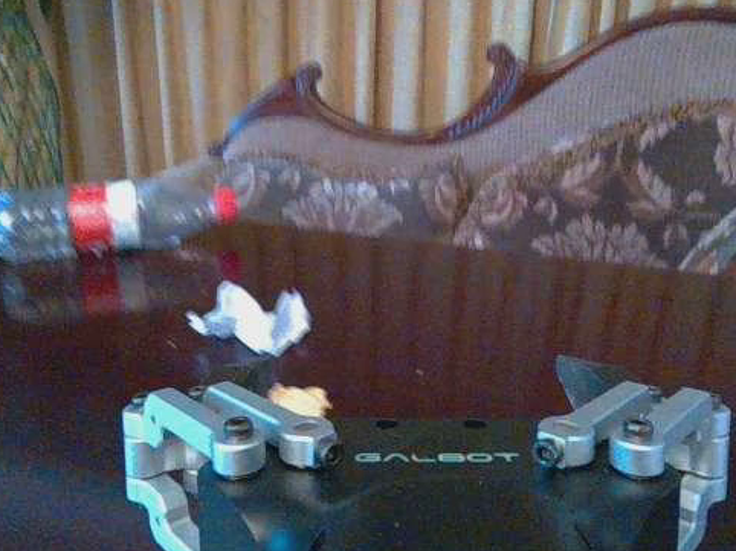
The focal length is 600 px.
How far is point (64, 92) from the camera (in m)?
2.623
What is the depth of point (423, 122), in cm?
230.3
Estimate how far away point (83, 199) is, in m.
0.521
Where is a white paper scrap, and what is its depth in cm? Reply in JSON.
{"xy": [235, 316], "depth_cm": 39.8}
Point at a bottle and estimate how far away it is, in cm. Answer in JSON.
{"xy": [154, 211], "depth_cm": 54.5}
